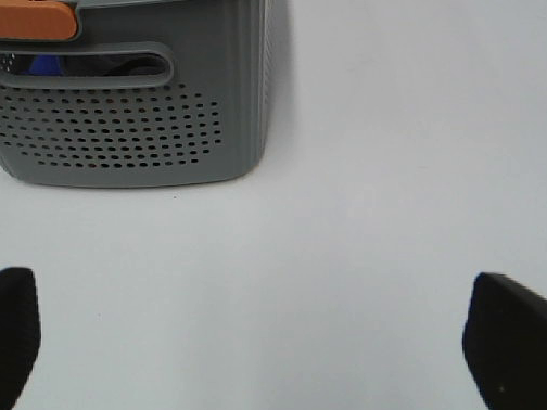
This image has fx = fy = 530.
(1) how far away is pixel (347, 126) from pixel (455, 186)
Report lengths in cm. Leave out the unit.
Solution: 11.0
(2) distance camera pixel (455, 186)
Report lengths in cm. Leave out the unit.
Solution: 45.6
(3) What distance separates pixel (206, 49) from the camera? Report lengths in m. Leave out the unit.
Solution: 0.336
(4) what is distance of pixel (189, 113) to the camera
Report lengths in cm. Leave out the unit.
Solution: 38.6
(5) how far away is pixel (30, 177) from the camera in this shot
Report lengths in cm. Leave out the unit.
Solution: 45.6
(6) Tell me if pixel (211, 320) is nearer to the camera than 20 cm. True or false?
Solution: False
